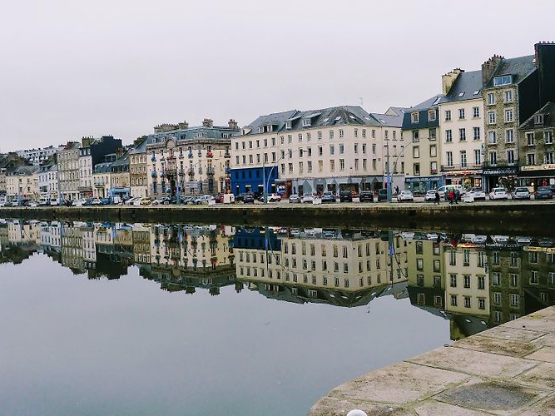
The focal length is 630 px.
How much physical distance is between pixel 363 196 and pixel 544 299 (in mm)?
49441

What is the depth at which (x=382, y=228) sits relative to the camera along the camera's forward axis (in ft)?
153

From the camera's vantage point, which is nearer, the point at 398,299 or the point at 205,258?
the point at 398,299

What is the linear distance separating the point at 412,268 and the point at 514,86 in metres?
48.3

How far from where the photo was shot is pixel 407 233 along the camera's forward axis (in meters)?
41.0

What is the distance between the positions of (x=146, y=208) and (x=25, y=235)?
67.0 ft

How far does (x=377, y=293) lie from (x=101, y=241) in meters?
33.3

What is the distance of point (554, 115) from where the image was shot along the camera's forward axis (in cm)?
6439

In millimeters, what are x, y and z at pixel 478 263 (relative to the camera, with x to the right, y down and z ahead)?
(7997, 2198, 24828)

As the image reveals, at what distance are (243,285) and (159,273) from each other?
6161mm

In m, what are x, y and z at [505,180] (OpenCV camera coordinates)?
(24.14, -2.86, 66.17)

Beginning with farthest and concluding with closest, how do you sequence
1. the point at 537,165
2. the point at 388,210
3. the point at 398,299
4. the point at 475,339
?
the point at 537,165 → the point at 388,210 → the point at 398,299 → the point at 475,339

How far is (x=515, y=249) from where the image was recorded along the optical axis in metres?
29.0

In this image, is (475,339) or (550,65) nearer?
(475,339)

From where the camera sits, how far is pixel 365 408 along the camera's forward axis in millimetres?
7291

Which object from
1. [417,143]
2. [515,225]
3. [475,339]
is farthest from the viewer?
[417,143]

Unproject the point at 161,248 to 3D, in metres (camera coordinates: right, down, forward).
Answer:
(-7.49, 2.60, 40.33)

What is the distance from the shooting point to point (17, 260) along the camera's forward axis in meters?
37.5

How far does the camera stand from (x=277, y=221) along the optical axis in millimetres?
58720

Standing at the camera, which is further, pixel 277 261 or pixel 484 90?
pixel 484 90

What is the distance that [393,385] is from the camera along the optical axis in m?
8.11

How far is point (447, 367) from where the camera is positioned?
8791mm

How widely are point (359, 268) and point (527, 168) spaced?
4538 centimetres
